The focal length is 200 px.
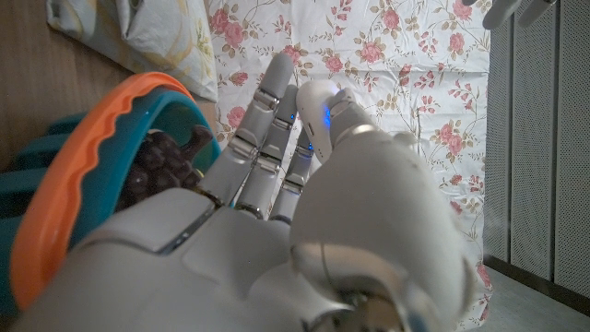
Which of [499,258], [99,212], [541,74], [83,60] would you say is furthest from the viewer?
[499,258]

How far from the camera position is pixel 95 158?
9.8 centimetres

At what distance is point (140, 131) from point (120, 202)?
1.58 inches

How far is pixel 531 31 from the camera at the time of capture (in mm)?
1104

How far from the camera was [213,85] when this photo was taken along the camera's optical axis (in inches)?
13.22

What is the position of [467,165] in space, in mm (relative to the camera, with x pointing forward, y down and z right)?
(680, -22, 560)

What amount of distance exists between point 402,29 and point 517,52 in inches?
44.17

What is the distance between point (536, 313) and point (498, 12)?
4.772 feet

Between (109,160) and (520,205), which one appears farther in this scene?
(520,205)

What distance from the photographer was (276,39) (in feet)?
1.869

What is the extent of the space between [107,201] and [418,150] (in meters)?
0.733

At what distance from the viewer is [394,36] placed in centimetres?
60.9

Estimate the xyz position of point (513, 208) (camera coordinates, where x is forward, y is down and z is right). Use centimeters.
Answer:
(122.4, 19.9, 128.5)

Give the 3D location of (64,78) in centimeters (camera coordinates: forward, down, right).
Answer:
(16.6, -7.0, -19.0)

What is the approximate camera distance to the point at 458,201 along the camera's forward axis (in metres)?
0.687

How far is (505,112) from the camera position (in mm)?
1250

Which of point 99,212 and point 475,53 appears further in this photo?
point 475,53

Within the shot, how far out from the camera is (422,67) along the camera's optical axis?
0.627m

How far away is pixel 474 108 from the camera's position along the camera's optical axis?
2.173 ft

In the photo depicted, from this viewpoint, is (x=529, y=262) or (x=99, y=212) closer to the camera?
(x=99, y=212)

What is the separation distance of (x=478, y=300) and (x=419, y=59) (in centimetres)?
80.1

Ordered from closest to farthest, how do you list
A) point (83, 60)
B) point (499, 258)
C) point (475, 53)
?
1. point (83, 60)
2. point (475, 53)
3. point (499, 258)

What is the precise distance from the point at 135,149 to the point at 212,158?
0.391ft
